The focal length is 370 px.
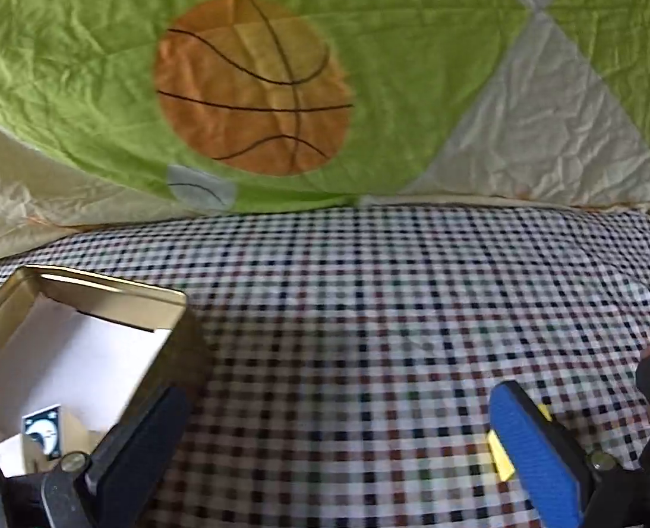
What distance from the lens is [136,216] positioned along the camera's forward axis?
34.4 cm

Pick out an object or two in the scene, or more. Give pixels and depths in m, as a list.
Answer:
- quilt (287,53): 0.237 m
- card (43,429): 0.134 m
- tin (51,283): 0.238 m
- checked cloth (378,324): 0.237 m

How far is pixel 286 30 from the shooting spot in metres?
0.225

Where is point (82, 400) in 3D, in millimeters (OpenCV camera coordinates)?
(-159, 87, 186)

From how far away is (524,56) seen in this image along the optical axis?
9.45 inches

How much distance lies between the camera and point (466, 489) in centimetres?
14.5

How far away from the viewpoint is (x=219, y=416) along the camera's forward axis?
0.613ft

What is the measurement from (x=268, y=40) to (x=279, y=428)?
258 mm

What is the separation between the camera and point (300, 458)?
16.7 centimetres

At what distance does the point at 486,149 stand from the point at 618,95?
17.4cm

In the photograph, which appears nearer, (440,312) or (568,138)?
(440,312)

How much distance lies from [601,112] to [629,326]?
0.216 meters

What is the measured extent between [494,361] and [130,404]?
8.10 inches

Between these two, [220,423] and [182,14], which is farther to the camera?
[182,14]

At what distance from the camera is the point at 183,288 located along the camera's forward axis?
276 mm

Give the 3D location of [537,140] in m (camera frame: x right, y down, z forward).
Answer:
(0.202, -0.121, 0.292)

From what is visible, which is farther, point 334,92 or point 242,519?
point 334,92

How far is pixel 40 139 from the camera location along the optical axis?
257 mm
